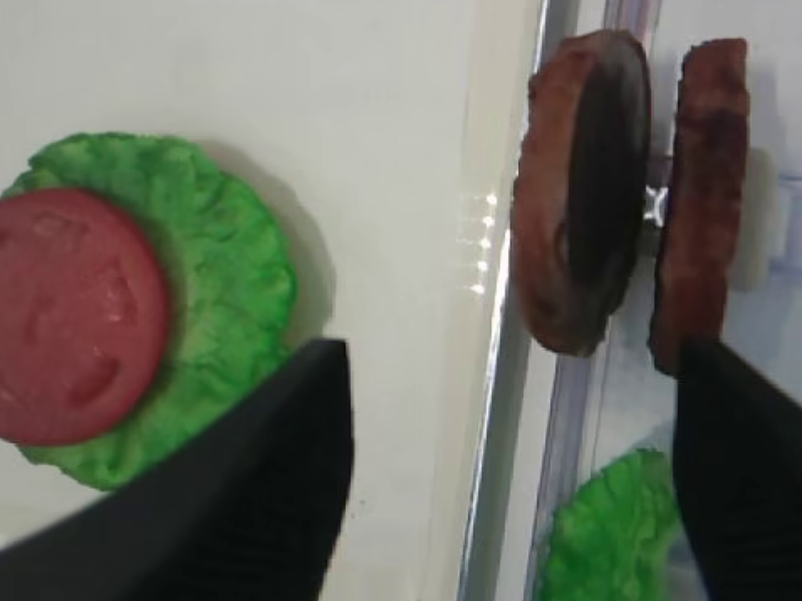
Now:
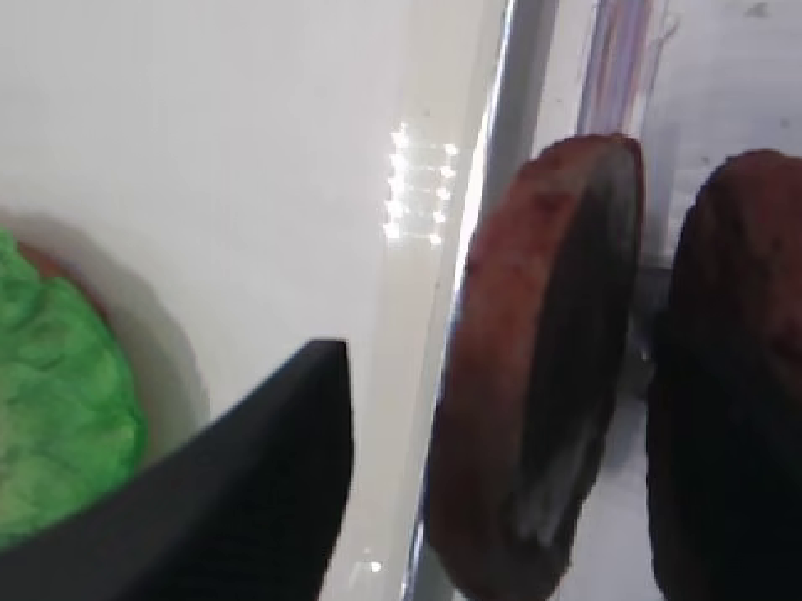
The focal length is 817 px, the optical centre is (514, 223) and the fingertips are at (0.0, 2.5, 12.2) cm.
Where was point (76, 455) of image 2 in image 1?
[247, 302]
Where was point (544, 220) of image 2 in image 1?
[577, 63]
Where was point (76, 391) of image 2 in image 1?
[245, 256]
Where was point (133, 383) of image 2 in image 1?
[287, 248]
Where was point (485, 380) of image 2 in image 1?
[543, 156]
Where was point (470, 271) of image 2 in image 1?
[531, 98]
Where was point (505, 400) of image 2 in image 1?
[556, 165]
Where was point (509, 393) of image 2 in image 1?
[558, 161]
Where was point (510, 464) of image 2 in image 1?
[560, 201]
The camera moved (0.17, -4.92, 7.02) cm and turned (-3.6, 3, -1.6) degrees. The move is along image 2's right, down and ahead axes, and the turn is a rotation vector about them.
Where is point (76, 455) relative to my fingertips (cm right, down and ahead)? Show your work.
Match in image 1: (247, 302)
Lens distortion: small
Without the rotation = (247, 302) rotated by (3.6, -3, 1.6) degrees = (198, 243)
Disparity in y = 243 − 455 = -212 px
Pixels from centre = 243 − 223 = 20 px
Depth = (focal length × move down − pixels from centre × move ahead) / disparity = (817 × (-4.92) − 20 × 7.02) / (-212) = (-4019.64 − 140.4) / (-212) = -4160.04 / (-212) = 19.6 cm
Right of the camera = (x − centre x) × depth / focal length = (76 − 514) × 19.6 / 817 = -10.5 cm
Down from the camera = (y − centre y) × depth / focal length = (455 − 223) × 19.6 / 817 = 5.6 cm
From the fingertips = (right, down, depth) − fingertips = (-10.5, 5.6, 19.6) − (0.0, 2.5, 12.2) = (-10.5, 3.1, 7.4) cm
Is that point where the fingertips would close? no
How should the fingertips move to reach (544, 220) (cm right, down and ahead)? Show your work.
Match in image 1: (577, 63)
Lens distortion: small
Without the rotation = (577, 63) rotated by (3.6, -3, 1.6) degrees = (540, 11)
Disparity in y = 11 − 220 = -209 px
Pixels from centre = 11 − 223 = -212 px
Depth = (focal length × move down − pixels from centre × move ahead) / disparity = (817 × (-4.92) − (-212) × 7.02) / (-209) = (-4019.64 − (-1488.24)) / (-209) = -2531.4 / (-209) = 12.1 cm
Right of the camera = (x − centre x) × depth / focal length = (544 − 514) × 12.1 / 817 = 0.4 cm
Down from the camera = (y − centre y) × depth / focal length = (220 − 223) × 12.1 / 817 = 0.0 cm
From the fingertips = (right, down, depth) − fingertips = (0.4, 0.0, 12.1) − (0.0, 2.5, 12.2) = (0.4, -2.5, -0.1) cm
Is that point where the fingertips would close? no
